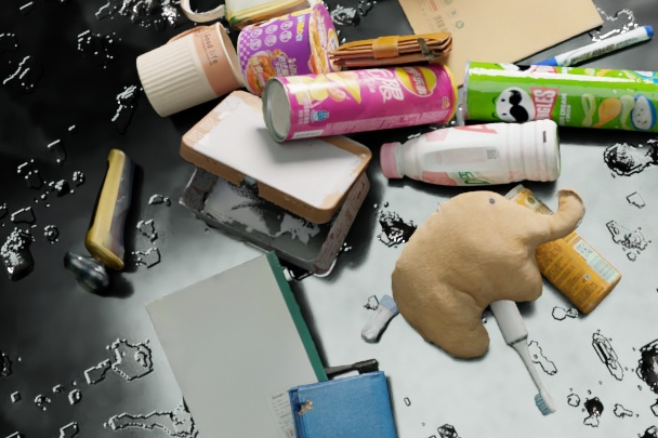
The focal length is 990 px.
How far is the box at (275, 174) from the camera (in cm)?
107.6
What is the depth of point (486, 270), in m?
0.992
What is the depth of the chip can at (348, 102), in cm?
109.0
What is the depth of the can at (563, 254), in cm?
106.6
